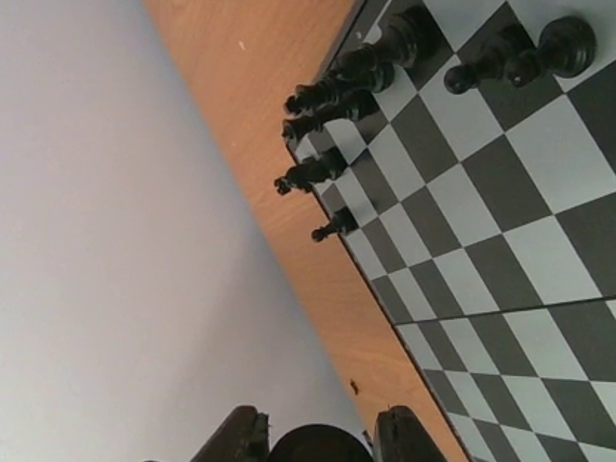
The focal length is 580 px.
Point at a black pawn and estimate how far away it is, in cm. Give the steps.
Position in the image: (564, 52)
Edge pixels: (539, 43), (571, 76)
Size in pixels = √((571 − 539)² + (76 − 43)²) = 46 px
True size ≈ 1.2 cm
Distance = focal length × true size / size in pixels = 580 × 1.2 / 46 = 15.1 cm
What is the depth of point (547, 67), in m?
0.151
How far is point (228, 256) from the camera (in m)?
0.682
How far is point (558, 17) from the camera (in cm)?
15.2
